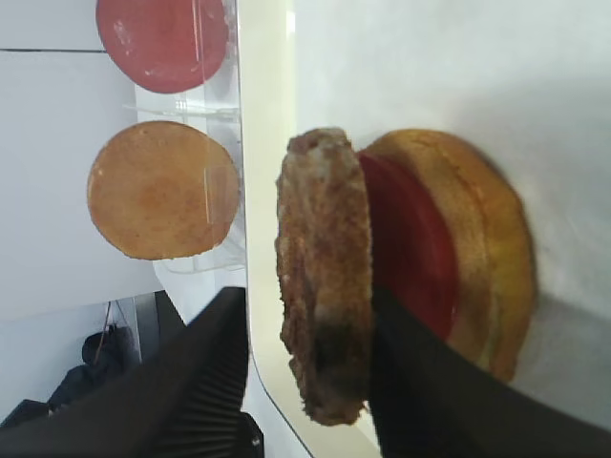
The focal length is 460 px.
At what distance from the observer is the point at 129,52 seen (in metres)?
0.29

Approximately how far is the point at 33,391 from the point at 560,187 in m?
1.56

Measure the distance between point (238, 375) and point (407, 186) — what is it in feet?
0.23

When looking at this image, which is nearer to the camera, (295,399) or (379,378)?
(379,378)

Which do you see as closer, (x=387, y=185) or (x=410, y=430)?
(x=410, y=430)

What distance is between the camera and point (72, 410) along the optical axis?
0.211 feet

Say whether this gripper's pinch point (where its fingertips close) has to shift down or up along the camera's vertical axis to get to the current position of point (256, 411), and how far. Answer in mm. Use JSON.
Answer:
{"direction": "down", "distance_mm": 134}

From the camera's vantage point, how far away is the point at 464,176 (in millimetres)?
127

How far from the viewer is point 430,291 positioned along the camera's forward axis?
133mm

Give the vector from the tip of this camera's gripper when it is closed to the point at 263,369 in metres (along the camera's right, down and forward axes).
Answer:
(-0.026, 0.067, 0.154)

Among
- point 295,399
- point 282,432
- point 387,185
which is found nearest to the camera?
point 387,185

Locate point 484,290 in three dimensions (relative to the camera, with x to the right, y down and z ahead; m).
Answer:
(0.047, 0.020, 0.124)

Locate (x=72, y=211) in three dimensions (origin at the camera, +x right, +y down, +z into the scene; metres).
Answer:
(-0.365, -0.005, 0.727)

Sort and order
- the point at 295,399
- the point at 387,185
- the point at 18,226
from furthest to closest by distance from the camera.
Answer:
the point at 18,226 → the point at 295,399 → the point at 387,185

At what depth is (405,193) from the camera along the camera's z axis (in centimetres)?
13.7

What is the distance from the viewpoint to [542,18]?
11.8 cm

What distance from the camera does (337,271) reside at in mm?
100

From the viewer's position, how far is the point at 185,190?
30.9cm

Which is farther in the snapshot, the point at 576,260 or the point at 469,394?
the point at 576,260

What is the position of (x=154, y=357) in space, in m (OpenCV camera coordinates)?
(-0.027, 0.025, 0.083)

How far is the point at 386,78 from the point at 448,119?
3.5cm

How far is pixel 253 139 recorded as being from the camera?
0.25m

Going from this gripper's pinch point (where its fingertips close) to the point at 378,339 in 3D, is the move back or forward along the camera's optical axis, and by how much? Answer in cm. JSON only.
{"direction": "back", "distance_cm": 2.3}

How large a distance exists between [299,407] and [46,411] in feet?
0.82

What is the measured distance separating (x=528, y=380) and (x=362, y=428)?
0.11 metres

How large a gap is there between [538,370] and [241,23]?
0.652 ft

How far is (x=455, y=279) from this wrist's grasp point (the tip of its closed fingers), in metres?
0.04
